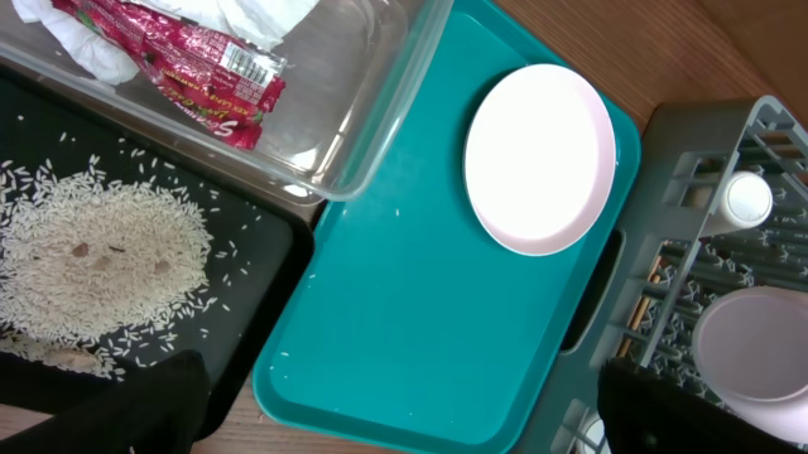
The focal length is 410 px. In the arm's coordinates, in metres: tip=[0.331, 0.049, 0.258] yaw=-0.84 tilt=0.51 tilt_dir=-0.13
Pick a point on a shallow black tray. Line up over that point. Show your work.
Shallow black tray: at (275, 244)
Where the gripper would land: (279, 229)
Gap right in the picture ≈ -0.003 m
Gap up in the picture ≈ -0.012 m
Picture right, in the arm's axes = (cos(yaw), sin(yaw)) = (cos(-0.84), sin(-0.84)) = (0.667, -0.745)
Picture up, in the arm's axes = (-sin(yaw), cos(yaw)) = (0.745, 0.667)
Move = gap right × picture right + gap up × picture up = -0.003 × (0.667, -0.745) + (-0.012) × (0.745, 0.667) = (-0.011, -0.006) m
Goal = tip + move = (0.331, 0.049) + (-0.011, -0.006) = (0.320, 0.043) m
Distance to move = √((-0.011)² + (-0.006)²) = 0.013 m
Lined up already (within 0.02 m)? 0.013 < 0.02, so yes
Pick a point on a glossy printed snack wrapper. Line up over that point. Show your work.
Glossy printed snack wrapper: at (211, 75)
Where the gripper would land: (279, 229)
Gap right in the picture ≈ -0.044 m
Gap up in the picture ≈ 0.109 m
Picture right, in the arm's axes = (cos(yaw), sin(yaw)) = (cos(-0.84), sin(-0.84)) = (0.667, -0.745)
Picture up, in the arm's axes = (-sin(yaw), cos(yaw)) = (0.745, 0.667)
Move = gap right × picture right + gap up × picture up = -0.044 × (0.667, -0.745) + 0.109 × (0.745, 0.667) = (0.052, 0.105) m
Goal = tip + move = (0.331, 0.049) + (0.052, 0.105) = (0.383, 0.154) m
Distance to move = √(0.052² + 0.105²) = 0.117 m
Lined up already (within 0.02 m)? 0.117 ≥ 0.02, so no
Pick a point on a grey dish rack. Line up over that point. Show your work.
Grey dish rack: at (665, 270)
Where the gripper would land: (279, 229)
Gap right in the picture ≈ 0.357 m
Gap up in the picture ≈ -0.048 m
Picture right, in the arm's axes = (cos(yaw), sin(yaw)) = (cos(-0.84), sin(-0.84)) = (0.667, -0.745)
Picture up, in the arm's axes = (-sin(yaw), cos(yaw)) = (0.745, 0.667)
Move = gap right × picture right + gap up × picture up = 0.357 × (0.667, -0.745) + (-0.048) × (0.745, 0.667) = (0.202, -0.298) m
Goal = tip + move = (0.331, 0.049) + (0.202, -0.298) = (0.533, -0.249) m
Distance to move = √(0.202² + (-0.298)²) = 0.360 m
Lined up already (within 0.02 m)? 0.360 ≥ 0.02, so no
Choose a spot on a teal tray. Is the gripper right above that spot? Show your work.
Teal tray: at (408, 355)
Where the gripper would land: (279, 229)
Gap right in the picture ≈ 0.117 m
Gap up in the picture ≈ -0.130 m
Picture right, in the arm's axes = (cos(yaw), sin(yaw)) = (cos(-0.84), sin(-0.84)) = (0.667, -0.745)
Picture up, in the arm's axes = (-sin(yaw), cos(yaw)) = (0.745, 0.667)
Move = gap right × picture right + gap up × picture up = 0.117 × (0.667, -0.745) + (-0.130) × (0.745, 0.667) = (-0.019, -0.174) m
Goal = tip + move = (0.331, 0.049) + (-0.019, -0.174) = (0.312, -0.125) m
Distance to move = √((-0.019)² + (-0.174)²) = 0.175 m
Lined up (within 0.02 m)? 0.175 ≥ 0.02, so no
